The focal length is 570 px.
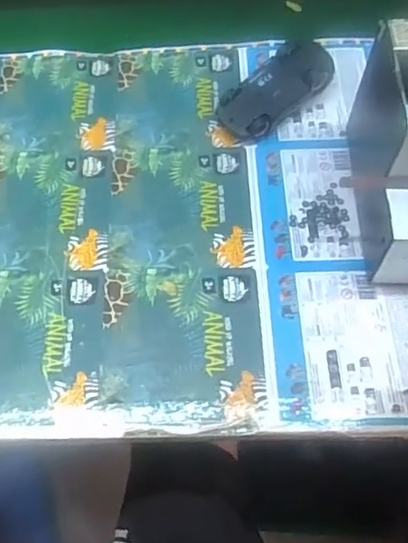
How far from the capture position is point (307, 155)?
1.987ft

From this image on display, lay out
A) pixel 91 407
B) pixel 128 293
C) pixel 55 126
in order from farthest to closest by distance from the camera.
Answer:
1. pixel 55 126
2. pixel 128 293
3. pixel 91 407

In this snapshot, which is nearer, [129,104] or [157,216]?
[157,216]

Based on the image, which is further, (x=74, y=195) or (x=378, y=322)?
(x=74, y=195)

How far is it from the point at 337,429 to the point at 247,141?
304mm

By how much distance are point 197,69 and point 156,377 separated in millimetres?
373

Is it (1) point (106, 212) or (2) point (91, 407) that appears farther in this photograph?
(1) point (106, 212)

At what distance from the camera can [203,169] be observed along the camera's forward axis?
59.4cm

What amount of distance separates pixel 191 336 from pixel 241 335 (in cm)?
4.4

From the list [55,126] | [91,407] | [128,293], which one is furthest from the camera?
[55,126]

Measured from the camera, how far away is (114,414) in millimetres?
470

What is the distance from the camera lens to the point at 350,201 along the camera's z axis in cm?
57.0

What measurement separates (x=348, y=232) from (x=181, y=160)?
0.607ft

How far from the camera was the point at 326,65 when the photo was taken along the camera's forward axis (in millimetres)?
607

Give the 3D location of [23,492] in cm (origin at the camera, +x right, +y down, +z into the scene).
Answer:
(-32.7, 39.7, 101.2)

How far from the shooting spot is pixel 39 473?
3.371 ft

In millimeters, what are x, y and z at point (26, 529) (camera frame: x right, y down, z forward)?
(-314, 455, 995)

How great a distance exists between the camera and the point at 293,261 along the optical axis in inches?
21.39

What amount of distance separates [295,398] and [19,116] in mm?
425

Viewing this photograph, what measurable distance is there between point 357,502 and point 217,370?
2.234ft

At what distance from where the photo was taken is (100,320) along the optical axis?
510mm

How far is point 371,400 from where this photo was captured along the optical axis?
48.0 cm

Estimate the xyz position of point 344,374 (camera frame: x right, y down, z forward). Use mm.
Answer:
(116, 86, 491)
